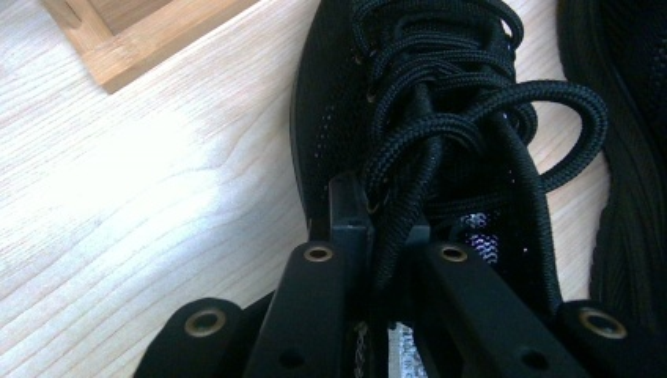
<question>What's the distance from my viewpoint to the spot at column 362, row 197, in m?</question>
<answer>Roughly 0.091 metres from the viewpoint.</answer>
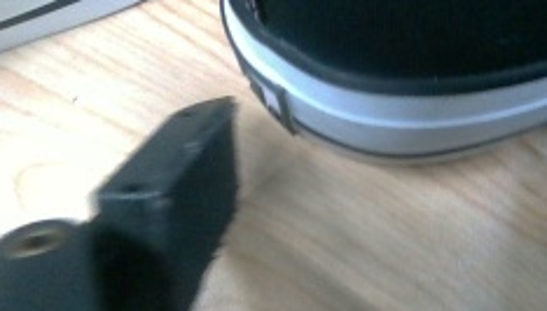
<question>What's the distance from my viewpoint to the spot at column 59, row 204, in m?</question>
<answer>Roughly 0.117 metres from the viewpoint.</answer>
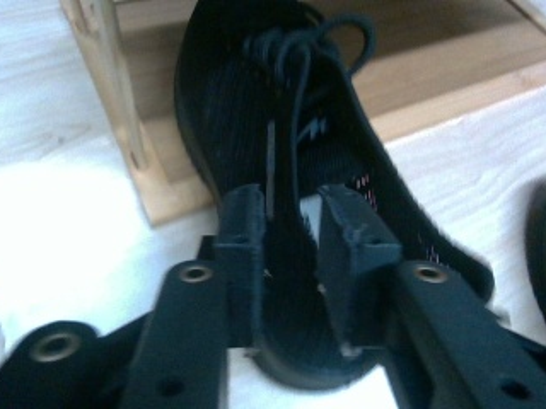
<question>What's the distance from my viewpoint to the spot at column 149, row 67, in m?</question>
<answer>Roughly 0.283 metres from the viewpoint.</answer>
